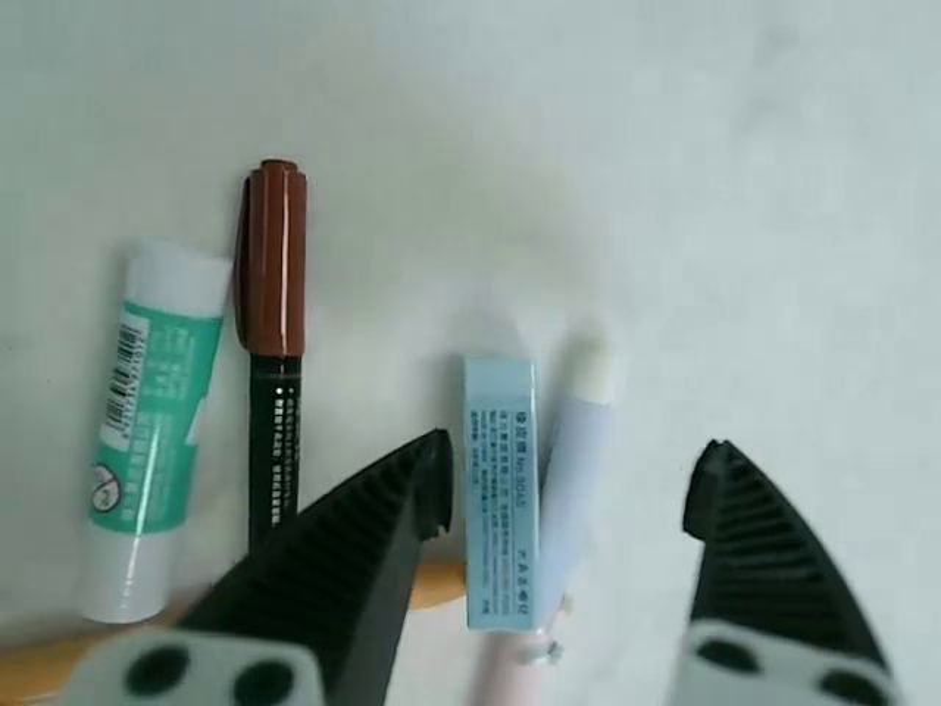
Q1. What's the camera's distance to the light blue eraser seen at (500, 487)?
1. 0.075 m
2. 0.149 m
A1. 2

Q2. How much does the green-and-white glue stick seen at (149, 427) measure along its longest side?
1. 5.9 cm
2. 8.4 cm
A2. 2

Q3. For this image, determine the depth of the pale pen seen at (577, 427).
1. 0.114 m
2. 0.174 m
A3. 2

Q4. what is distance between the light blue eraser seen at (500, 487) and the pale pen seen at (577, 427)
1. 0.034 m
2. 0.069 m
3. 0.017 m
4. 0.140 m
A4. 1

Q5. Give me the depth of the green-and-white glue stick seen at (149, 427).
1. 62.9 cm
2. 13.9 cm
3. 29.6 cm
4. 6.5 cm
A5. 2

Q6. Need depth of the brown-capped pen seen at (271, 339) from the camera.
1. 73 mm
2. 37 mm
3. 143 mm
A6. 3

